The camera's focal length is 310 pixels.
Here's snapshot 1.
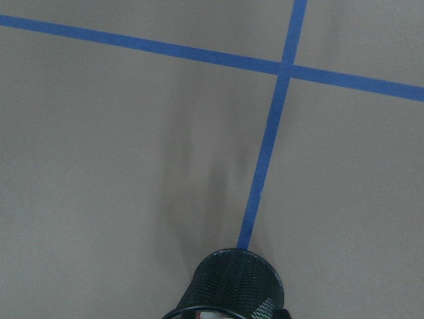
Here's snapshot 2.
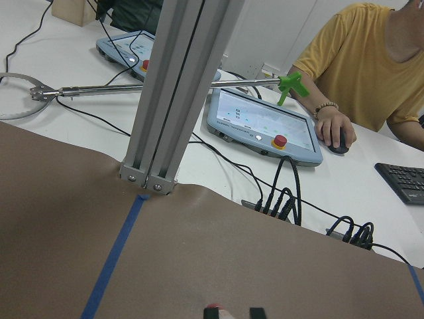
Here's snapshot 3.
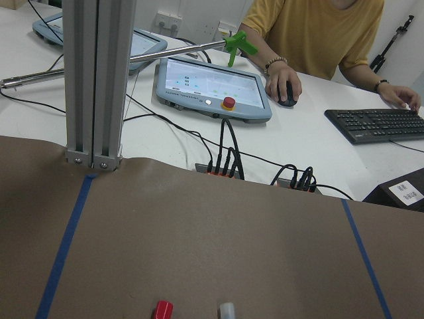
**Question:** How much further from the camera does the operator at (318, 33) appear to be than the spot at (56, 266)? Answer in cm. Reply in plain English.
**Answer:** Roughly 81.1 cm farther from the camera.

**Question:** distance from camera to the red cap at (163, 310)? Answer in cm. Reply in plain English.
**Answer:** Roughly 30.9 cm.

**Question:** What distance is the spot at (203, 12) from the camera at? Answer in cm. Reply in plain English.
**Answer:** Around 213.3 cm.

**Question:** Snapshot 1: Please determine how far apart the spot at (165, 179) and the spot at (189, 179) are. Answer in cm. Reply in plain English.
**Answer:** They're about 2.3 cm apart.

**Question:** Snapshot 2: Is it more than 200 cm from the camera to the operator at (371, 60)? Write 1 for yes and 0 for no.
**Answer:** 0

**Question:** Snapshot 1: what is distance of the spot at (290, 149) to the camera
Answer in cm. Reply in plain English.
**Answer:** The camera is 25.2 cm from the spot at (290, 149).

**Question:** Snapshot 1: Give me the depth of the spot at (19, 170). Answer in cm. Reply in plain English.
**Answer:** I'd say 31.5 cm.

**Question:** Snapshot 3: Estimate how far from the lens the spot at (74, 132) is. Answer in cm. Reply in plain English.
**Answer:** The depth is 37.8 cm.

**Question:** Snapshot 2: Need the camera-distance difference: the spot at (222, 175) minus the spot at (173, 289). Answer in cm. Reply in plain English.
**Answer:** Around 32.3 cm deeper.

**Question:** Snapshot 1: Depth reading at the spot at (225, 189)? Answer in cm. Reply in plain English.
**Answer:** Maybe 26.8 cm.

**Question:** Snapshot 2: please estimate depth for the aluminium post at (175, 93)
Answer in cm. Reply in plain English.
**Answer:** Its depth is about 30.4 cm.

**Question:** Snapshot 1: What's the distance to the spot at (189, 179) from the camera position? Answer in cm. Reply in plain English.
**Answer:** Close to 27.5 cm.

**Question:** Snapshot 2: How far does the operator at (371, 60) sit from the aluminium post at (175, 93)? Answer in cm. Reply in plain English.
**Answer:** roughly 99.3 cm

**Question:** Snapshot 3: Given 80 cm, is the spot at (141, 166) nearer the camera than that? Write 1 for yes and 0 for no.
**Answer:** 1

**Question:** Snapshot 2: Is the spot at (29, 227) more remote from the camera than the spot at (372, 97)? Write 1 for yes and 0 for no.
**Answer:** 0

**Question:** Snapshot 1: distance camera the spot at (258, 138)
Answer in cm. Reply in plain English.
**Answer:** 25.7 cm, roughly.

